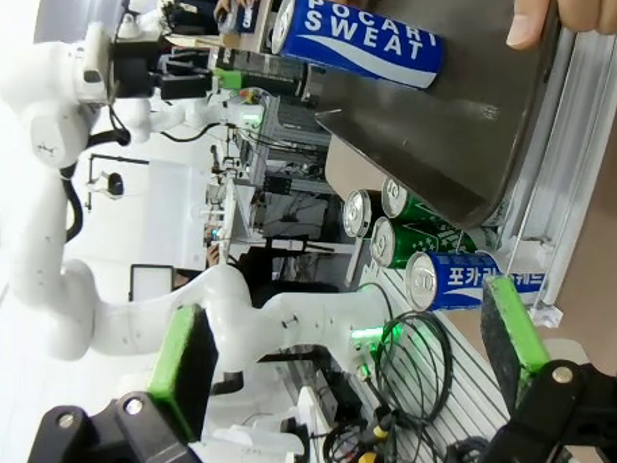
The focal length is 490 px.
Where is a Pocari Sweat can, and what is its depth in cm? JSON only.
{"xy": [321, 33], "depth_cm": 36.9}
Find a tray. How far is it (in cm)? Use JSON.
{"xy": [451, 141], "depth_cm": 40.0}
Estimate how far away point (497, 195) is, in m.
0.316
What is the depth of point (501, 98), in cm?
34.3
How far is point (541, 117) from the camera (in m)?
0.495
